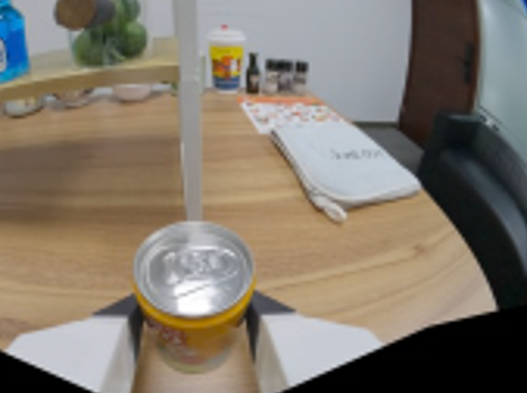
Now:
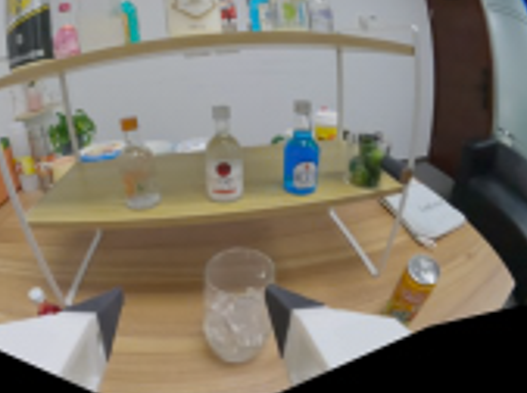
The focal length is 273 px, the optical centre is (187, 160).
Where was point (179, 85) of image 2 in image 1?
hidden
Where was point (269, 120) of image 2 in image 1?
hidden
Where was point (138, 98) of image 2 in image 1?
hidden
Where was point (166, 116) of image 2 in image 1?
hidden
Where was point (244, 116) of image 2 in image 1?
hidden
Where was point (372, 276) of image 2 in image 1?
hidden
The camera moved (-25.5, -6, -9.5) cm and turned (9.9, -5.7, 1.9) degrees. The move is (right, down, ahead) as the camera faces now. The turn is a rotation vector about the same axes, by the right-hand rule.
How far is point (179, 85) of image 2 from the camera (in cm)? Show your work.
In image 1: hidden, so can't triangulate
Depth ≈ 201.4 cm
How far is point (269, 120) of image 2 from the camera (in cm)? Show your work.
In image 1: hidden, so can't triangulate
Depth ≈ 209.4 cm
